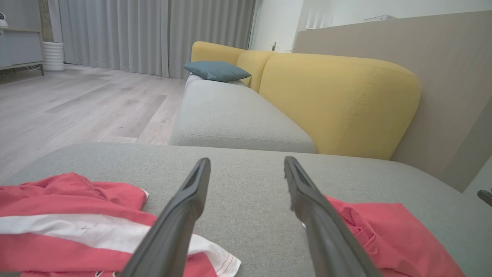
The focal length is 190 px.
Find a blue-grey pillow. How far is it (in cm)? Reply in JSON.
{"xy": [214, 70], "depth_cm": 163.4}
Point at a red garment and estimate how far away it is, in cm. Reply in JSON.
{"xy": [407, 253], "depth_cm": 22.9}
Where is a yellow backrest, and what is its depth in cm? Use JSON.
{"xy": [349, 97], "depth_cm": 67.6}
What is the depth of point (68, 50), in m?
2.919
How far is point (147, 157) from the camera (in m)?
0.386
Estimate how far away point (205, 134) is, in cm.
63.4
